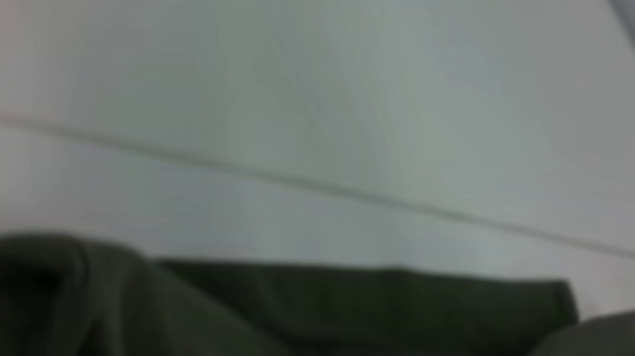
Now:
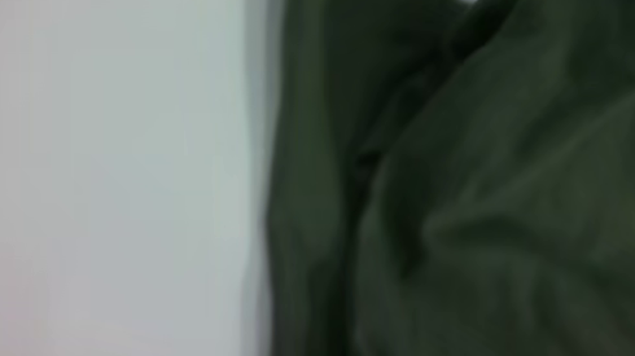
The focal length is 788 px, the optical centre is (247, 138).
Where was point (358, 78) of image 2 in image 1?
out of view
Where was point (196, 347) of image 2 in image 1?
out of view
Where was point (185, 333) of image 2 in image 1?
out of view
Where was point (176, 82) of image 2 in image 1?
out of view
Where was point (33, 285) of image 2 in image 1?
out of view
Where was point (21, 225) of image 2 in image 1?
out of view
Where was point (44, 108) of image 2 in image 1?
out of view
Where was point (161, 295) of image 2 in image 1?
out of view
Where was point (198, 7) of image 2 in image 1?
out of view
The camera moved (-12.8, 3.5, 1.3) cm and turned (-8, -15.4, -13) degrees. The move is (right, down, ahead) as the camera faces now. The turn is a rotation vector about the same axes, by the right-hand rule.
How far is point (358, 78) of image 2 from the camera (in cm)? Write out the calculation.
Same point in image 1: out of view, so can't triangulate
Estimated depth ≈ 26.1 cm
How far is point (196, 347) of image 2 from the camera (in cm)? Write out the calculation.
Same point in image 1: out of view, so can't triangulate
Estimated depth ≈ 21.1 cm
